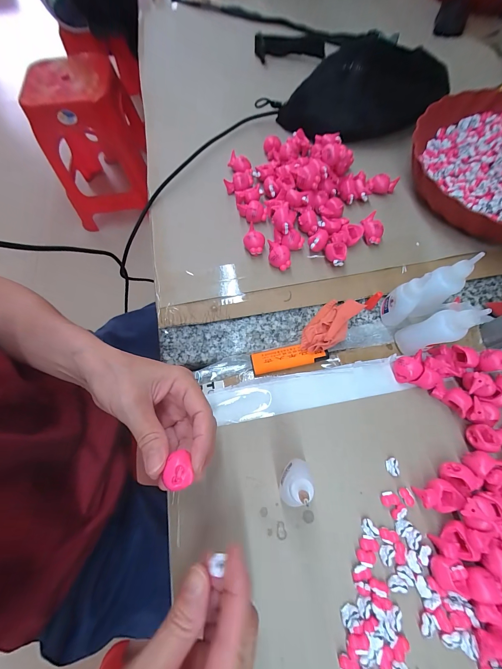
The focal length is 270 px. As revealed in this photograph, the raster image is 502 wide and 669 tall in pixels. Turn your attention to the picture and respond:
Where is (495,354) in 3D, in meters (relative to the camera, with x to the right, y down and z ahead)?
(0.239, 0.019, 0.264)

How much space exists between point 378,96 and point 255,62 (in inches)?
12.25

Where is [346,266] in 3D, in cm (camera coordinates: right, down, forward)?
(11.6, -8.2, 32.7)

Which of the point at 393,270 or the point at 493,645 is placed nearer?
the point at 493,645

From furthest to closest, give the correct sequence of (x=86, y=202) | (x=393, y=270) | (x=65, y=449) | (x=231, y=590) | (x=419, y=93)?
(x=86, y=202), (x=419, y=93), (x=393, y=270), (x=65, y=449), (x=231, y=590)

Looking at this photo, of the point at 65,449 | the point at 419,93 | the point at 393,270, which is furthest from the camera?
the point at 419,93

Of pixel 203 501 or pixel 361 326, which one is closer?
pixel 203 501

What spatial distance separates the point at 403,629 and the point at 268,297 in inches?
11.92

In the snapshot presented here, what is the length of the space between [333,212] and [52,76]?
3.802 ft

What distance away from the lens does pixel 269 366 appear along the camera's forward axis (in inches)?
11.22

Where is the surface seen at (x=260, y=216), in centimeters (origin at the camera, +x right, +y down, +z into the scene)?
(1.3, -15.0, 34.6)

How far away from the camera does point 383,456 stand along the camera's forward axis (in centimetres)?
25.5

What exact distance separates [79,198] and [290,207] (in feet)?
3.802

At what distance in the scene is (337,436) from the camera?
263mm

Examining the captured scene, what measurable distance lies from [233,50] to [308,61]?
0.151 meters

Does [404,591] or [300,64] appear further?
[300,64]

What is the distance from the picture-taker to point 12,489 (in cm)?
21.5

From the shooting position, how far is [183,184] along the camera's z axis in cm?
38.5

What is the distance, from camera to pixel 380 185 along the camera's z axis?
35.6 centimetres

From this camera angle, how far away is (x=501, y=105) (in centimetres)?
37.7

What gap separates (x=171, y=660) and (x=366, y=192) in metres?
0.458

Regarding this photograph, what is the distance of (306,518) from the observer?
24.0 centimetres

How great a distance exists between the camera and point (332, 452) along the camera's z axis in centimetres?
25.9
